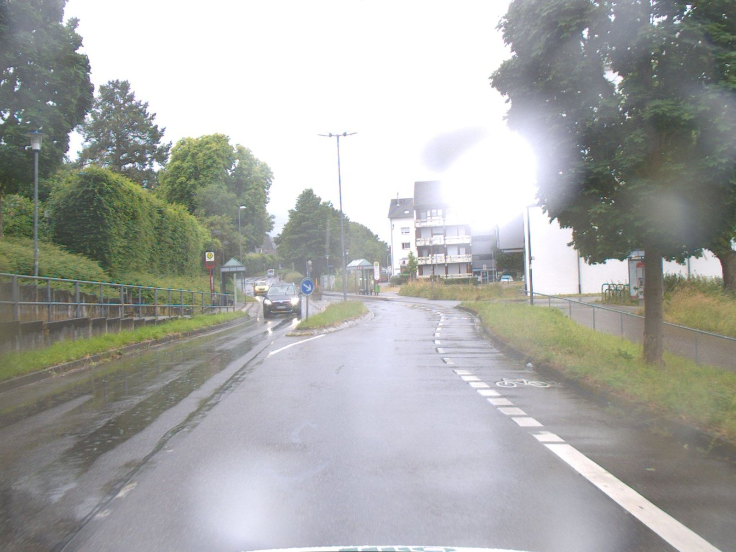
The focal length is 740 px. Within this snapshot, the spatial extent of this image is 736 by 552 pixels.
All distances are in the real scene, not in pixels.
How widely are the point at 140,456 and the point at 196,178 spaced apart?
70.6 metres

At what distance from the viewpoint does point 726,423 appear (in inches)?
288

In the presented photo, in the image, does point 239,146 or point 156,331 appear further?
point 239,146

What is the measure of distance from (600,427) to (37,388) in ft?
29.8

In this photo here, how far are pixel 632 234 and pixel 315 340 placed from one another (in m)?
10.9

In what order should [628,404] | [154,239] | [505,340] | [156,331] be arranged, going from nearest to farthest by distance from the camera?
[628,404] → [505,340] → [156,331] → [154,239]

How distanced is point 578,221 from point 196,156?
218ft

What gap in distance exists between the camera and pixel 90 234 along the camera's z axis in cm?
2953

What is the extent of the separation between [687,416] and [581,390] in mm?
2996

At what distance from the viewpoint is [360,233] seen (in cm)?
2136

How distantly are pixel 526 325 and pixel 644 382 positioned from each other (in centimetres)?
987

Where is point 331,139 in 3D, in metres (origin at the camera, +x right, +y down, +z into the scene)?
(-1.78, -6.34, 36.04)

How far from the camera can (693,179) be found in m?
11.5

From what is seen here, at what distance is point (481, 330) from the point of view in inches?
855

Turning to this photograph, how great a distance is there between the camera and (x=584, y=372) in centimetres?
1104

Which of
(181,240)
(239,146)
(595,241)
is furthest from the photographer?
(239,146)

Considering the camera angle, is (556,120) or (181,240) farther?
(181,240)

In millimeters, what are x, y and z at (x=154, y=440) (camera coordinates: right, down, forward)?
(-2122, 1565, 7373)

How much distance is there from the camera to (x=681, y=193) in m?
11.8

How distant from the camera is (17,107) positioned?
2540cm

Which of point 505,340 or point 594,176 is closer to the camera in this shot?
point 594,176

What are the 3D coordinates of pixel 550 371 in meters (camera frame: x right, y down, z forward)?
(3.05, 1.53, 12.47)

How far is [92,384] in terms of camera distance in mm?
15730
